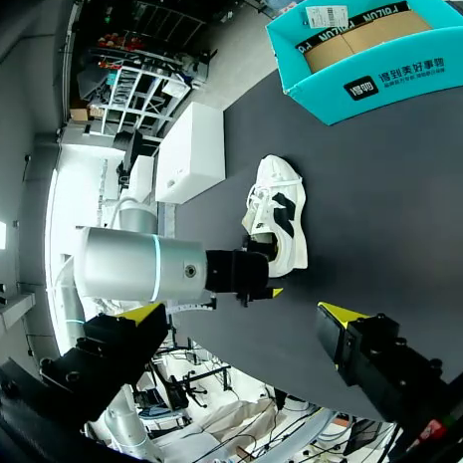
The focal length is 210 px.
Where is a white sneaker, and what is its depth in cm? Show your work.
Location: (277, 198)
Opposite edges: (244, 217), (300, 215)
Size in the image = √((300 − 244)² + (217 − 215)²) = 56 px
True size ≈ 12.7 cm
Depth = focal length × true size / size in the image = 210 × 12.7 / 56 = 47.6 cm
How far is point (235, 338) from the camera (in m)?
0.640
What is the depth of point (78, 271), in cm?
20.7
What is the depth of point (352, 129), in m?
0.360
